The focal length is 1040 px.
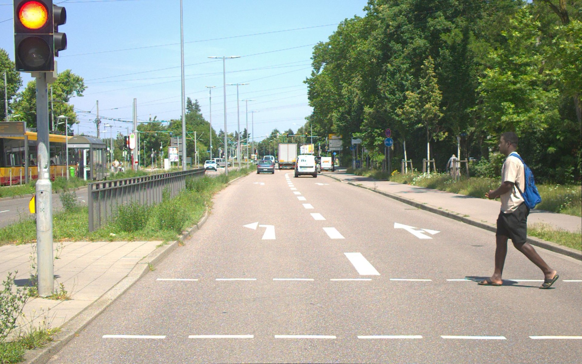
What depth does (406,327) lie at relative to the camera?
368 inches

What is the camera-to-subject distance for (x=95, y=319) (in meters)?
9.45

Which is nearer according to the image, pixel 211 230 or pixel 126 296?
pixel 126 296

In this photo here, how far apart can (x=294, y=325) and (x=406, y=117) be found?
52776mm

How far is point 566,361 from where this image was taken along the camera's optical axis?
25.5 feet

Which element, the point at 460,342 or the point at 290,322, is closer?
the point at 460,342

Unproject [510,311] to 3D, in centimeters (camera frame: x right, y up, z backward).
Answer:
(220, -131, -1033)

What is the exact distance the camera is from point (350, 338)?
8.71 meters

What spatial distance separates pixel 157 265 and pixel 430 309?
4500mm

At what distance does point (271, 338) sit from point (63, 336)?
1.71 meters

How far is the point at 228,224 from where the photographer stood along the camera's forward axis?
23.5 meters

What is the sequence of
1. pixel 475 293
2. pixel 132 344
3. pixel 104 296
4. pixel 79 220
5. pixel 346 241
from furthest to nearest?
pixel 79 220 > pixel 346 241 > pixel 475 293 > pixel 104 296 > pixel 132 344

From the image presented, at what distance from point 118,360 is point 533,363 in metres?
3.10

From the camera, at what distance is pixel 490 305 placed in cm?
1082

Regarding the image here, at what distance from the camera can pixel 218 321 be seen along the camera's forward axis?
9.57 meters

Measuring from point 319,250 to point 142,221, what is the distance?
3.39 m

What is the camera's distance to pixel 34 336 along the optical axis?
783 centimetres

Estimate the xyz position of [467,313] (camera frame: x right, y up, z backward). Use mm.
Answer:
(1748, -1315, -10147)

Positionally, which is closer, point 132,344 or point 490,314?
point 132,344

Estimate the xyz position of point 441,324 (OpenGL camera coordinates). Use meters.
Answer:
(1.39, -1.32, -9.46)

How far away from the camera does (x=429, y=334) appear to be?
8.89 meters

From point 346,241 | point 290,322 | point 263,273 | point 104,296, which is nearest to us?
point 290,322

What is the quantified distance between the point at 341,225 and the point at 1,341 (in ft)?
53.3
